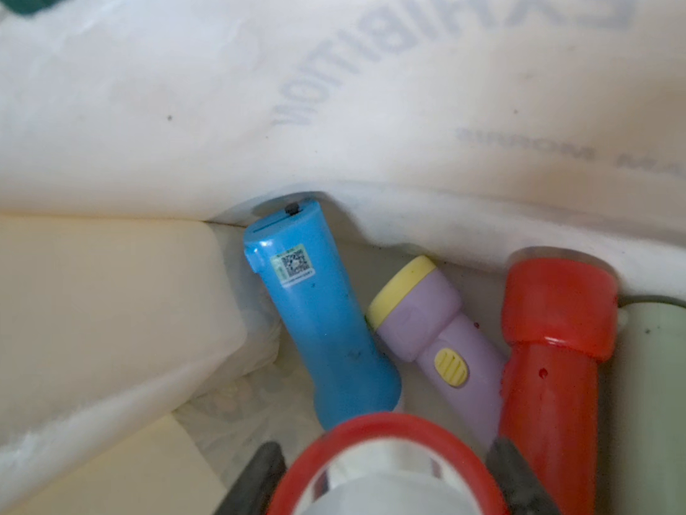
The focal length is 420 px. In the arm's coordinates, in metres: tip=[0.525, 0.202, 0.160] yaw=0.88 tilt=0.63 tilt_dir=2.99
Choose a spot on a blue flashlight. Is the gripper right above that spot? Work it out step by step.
Blue flashlight: pixel (291, 252)
Where the gripper would land: (389, 465)
Error right in the picture ≈ -0.065 m
Error up in the picture ≈ 0.046 m
Picture right, in the arm's axes = (cos(yaw), sin(yaw)) = (cos(0.88), sin(0.88)) = (0.637, 0.771)
Picture up, in the arm's axes = (-sin(yaw), cos(yaw)) = (-0.771, 0.637)
Move = error right × picture right + error up × picture up = -0.065 × (0.637, 0.771) + 0.046 × (-0.771, 0.637) = (-0.077, -0.021) m
Target = tip + move = (0.525, 0.202) + (-0.077, -0.021) = (0.448, 0.181) m
Distance to move = √((-0.077)² + (-0.021)²) = 0.080 m
Lined up (within 0.02 m)? 0.080 ≥ 0.02, so no
